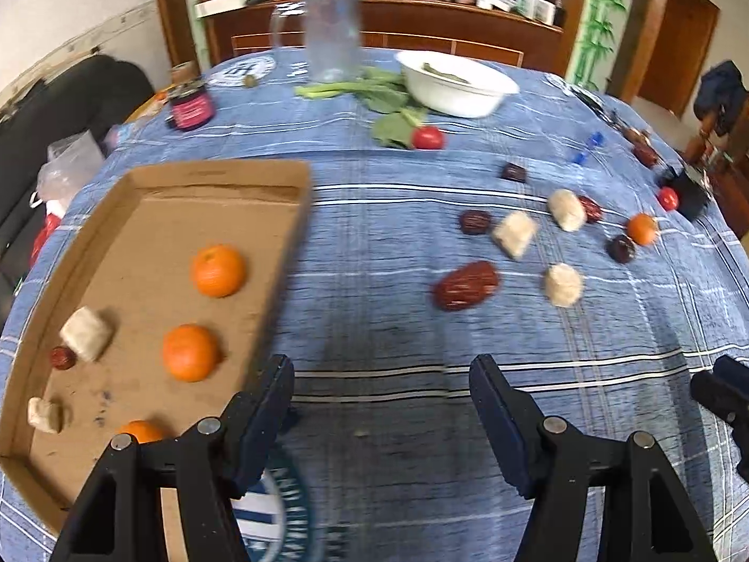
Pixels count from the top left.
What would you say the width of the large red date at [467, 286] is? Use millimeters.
24 mm.
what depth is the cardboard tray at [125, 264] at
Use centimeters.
21.5 cm.
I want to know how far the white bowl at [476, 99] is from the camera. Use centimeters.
31.8 cm.
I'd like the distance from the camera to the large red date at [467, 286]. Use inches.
7.5 in.
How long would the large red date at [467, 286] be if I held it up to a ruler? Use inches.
1.7 in.
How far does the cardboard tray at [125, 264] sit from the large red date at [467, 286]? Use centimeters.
27.2 cm.
